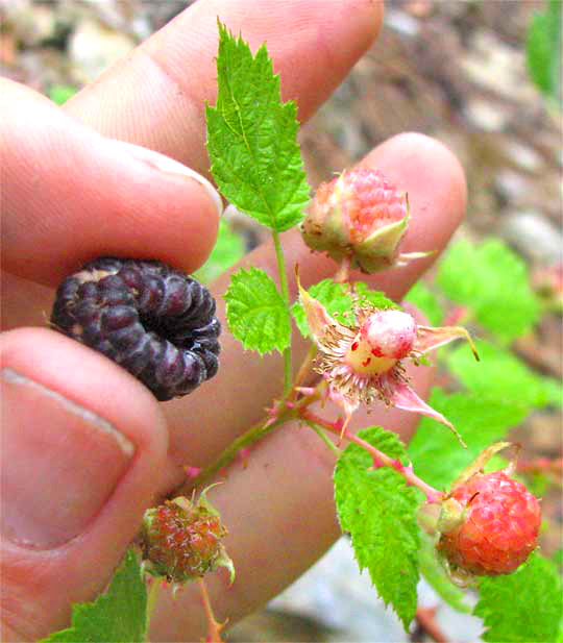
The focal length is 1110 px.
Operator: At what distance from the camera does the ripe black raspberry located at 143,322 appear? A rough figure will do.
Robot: 10 centimeters.
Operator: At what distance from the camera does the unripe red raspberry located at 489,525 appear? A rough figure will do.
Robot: 10 centimeters.
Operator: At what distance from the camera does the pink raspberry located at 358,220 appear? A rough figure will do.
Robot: 11 centimeters.
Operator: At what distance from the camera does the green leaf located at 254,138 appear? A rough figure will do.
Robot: 11 centimeters.
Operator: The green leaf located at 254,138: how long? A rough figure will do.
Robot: 2 centimeters.
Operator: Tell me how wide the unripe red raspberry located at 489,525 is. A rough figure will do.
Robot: 1 centimeter.
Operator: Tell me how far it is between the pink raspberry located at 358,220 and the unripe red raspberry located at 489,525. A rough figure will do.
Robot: 3 centimeters.
